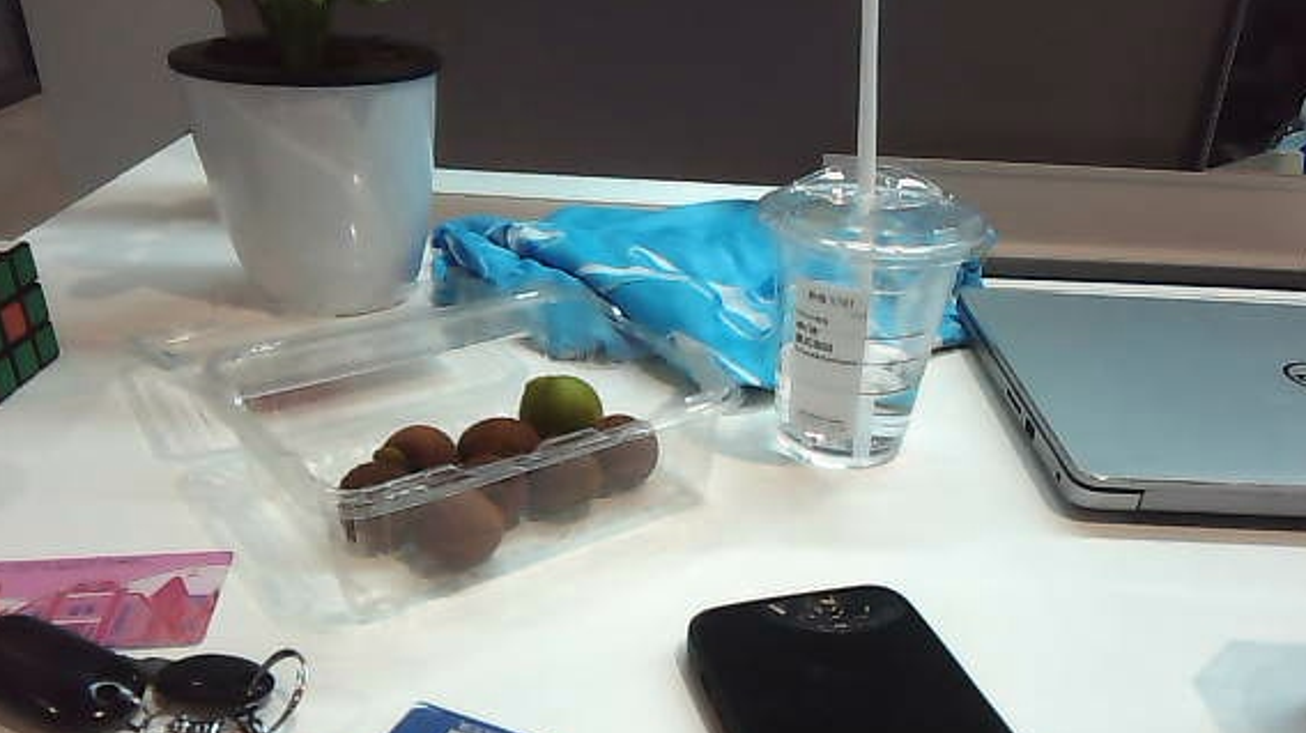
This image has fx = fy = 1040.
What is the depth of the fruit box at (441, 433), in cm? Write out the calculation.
Actual size ~ 21.3 cm
Endpoints: (262, 494), (705, 346)
Size in pixels = sqrt((705 - 262)**2 + (494 - 346)**2) = 467 px
Depth = focal length * actual size / size in pixels = 1040 * 21.3 / 467 = 47.4 cm
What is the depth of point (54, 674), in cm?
30.3
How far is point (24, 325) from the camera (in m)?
0.482
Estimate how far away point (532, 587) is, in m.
0.375
